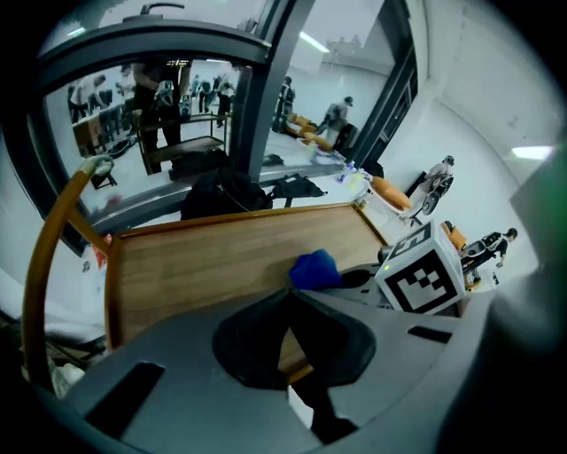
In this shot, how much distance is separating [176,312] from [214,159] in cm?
75.8

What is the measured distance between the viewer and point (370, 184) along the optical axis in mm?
1506

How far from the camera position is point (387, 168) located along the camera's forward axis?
2.161 m

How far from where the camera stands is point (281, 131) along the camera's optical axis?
141.62 inches

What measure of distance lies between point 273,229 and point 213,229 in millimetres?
118

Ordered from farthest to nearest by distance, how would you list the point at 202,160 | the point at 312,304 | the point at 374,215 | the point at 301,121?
1. the point at 301,121
2. the point at 374,215
3. the point at 202,160
4. the point at 312,304

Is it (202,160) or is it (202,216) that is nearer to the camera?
(202,216)

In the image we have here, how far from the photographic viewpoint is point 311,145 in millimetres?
1346

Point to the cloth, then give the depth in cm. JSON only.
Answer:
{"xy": [313, 270], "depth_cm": 20.4}

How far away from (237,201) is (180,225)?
1.252 ft

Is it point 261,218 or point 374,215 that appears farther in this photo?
point 374,215

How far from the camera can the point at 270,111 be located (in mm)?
443

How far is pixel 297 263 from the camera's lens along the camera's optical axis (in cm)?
22.2

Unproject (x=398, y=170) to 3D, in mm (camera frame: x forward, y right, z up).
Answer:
(2108, 2237, 1097)

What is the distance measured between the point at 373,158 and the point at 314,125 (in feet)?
7.141

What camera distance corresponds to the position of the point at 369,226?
1.296 feet

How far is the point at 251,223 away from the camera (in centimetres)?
26.9

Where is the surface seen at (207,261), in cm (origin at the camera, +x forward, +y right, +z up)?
(20.0, -13.0, -5.9)
